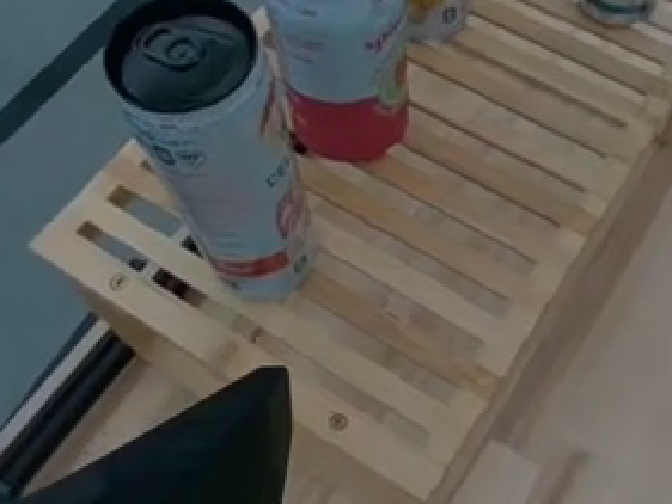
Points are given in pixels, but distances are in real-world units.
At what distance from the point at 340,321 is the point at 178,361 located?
12.7cm

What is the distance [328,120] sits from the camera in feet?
1.334

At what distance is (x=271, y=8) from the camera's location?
361mm

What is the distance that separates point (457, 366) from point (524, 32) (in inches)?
8.80

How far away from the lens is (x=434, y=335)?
0.390 metres

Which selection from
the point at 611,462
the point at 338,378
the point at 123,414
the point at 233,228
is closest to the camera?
the point at 233,228

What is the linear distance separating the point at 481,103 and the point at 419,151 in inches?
1.97

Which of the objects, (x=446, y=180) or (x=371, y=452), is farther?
(x=446, y=180)

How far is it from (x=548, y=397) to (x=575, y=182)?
18.3 cm

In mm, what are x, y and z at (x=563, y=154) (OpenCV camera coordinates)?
(130, -56, 431)

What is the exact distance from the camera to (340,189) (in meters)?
0.434

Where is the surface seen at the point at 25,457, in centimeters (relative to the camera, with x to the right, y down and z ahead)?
(-20.5, 13.8, 54.9)

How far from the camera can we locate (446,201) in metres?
0.425

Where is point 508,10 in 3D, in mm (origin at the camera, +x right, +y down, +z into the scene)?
(110, -153, 485)

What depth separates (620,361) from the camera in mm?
540

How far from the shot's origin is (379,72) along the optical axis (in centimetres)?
38.1

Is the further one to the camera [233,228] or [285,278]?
[285,278]

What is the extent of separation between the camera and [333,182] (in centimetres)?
43.7

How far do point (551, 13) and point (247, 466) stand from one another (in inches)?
17.88

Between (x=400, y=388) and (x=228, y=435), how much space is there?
300mm

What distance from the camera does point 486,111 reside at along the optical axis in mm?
452

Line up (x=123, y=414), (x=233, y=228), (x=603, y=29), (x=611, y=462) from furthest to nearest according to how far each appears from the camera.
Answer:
(x=123, y=414) → (x=611, y=462) → (x=603, y=29) → (x=233, y=228)

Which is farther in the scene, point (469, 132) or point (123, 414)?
point (123, 414)
